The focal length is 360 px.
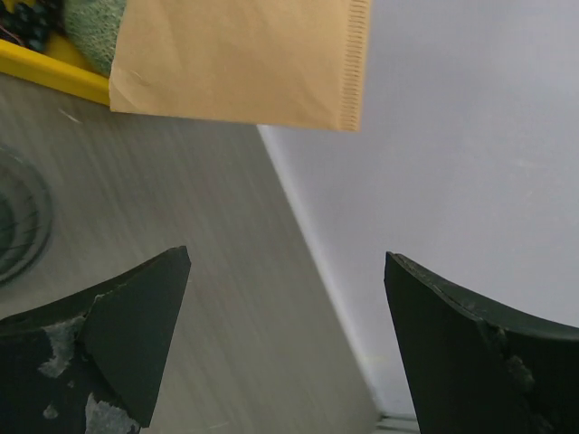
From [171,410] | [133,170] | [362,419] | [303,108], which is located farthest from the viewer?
[362,419]

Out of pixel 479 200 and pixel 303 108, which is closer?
pixel 303 108

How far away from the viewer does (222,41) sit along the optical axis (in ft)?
0.505

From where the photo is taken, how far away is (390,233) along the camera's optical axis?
619mm

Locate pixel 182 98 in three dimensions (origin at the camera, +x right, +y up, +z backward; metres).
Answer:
(-0.049, 0.053, -0.158)

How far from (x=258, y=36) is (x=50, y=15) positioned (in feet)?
1.344

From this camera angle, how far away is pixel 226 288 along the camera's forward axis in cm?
52.8

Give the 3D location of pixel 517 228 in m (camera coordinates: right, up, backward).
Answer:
(0.327, -0.017, -0.506)

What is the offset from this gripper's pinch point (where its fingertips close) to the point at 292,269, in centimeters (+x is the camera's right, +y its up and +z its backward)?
(0.6, -7.9, -49.8)

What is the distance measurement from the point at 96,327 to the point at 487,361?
3.38 inches

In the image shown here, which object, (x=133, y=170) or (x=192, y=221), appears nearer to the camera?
(x=133, y=170)

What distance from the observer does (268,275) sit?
59.9 cm

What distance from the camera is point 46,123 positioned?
0.404m

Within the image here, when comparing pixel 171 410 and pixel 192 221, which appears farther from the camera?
pixel 192 221

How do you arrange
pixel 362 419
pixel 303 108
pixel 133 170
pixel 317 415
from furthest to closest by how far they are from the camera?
pixel 362 419 → pixel 317 415 → pixel 133 170 → pixel 303 108

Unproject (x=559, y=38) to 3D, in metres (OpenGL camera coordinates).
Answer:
(0.329, 0.218, -0.430)

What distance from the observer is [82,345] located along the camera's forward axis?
76 mm

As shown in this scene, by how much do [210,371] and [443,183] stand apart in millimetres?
436

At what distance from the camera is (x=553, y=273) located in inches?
19.53

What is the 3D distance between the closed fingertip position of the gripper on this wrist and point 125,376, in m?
0.073

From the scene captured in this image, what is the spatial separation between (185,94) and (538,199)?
507 mm

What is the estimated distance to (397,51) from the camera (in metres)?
0.533

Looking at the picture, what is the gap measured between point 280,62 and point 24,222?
20.7 centimetres

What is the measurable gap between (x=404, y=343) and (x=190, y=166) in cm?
47.6

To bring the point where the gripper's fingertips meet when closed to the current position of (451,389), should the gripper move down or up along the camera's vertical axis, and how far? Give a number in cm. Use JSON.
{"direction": "down", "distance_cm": 2.5}

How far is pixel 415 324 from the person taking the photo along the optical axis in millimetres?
113

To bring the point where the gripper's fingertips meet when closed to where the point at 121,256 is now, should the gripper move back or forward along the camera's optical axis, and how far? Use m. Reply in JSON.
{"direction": "forward", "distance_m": 0.277}
